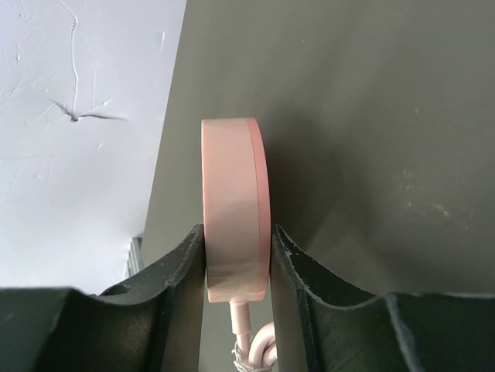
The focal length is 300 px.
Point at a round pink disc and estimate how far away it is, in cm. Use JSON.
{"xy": [236, 195], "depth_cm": 12.5}
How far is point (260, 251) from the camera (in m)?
0.127
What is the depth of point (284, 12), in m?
0.186
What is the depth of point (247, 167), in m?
0.129
